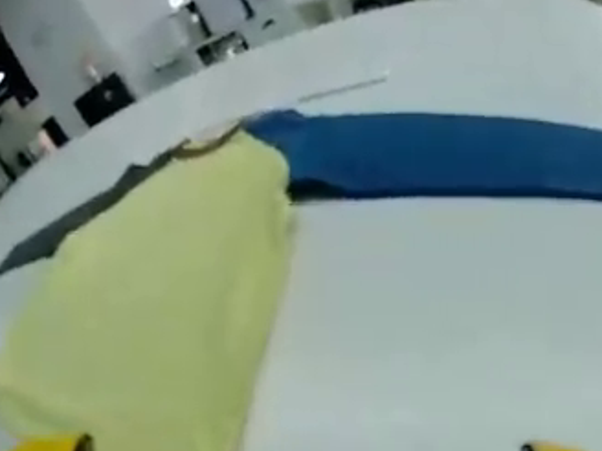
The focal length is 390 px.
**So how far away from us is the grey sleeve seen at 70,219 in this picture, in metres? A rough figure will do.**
0.54

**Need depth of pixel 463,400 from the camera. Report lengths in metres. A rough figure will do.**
0.14

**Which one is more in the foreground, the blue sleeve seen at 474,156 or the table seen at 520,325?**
table

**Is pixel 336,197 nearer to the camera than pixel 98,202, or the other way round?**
pixel 336,197

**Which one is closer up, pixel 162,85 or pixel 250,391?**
pixel 250,391

